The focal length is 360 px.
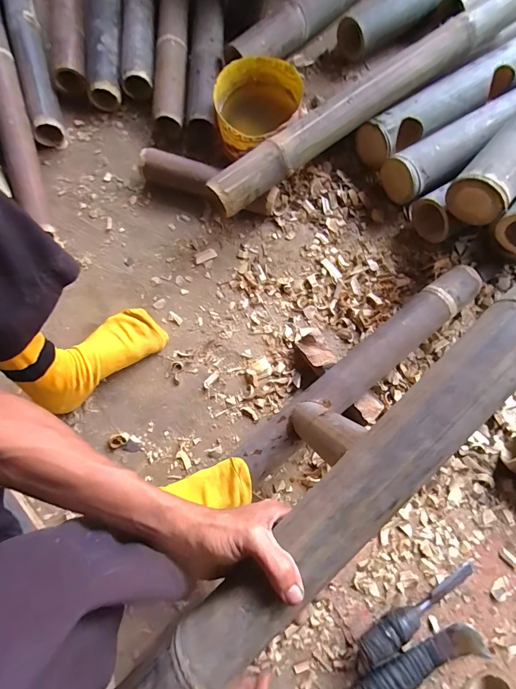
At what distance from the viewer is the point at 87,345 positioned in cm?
55.2

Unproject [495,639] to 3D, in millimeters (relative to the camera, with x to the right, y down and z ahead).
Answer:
(330, 409, 505)

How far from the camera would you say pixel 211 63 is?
65.1 centimetres

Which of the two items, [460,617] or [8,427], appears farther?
[460,617]

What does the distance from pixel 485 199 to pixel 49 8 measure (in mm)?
793

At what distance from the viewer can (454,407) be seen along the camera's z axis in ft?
0.938

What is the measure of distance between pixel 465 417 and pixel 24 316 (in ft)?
1.463

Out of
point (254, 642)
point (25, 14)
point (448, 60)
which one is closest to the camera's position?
point (254, 642)

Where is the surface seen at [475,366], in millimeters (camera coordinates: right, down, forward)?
(173, 18, 290)

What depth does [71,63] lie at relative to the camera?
25.09 inches

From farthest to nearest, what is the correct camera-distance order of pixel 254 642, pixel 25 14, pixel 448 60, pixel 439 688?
pixel 25 14, pixel 448 60, pixel 439 688, pixel 254 642

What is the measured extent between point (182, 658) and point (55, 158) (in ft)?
2.514

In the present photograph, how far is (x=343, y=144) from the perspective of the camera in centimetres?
64.7

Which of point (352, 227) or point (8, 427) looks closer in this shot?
point (8, 427)

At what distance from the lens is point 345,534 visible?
0.277 meters

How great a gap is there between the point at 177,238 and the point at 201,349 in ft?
0.665

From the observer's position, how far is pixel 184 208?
2.122ft

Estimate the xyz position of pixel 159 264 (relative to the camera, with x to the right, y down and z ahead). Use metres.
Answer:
(-0.170, -0.139, 0.629)

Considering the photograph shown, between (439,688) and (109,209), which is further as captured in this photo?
(109,209)

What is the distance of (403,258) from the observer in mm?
619

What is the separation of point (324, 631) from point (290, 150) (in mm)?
696

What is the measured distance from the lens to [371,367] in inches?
20.08

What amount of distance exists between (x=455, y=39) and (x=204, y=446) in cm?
74.2
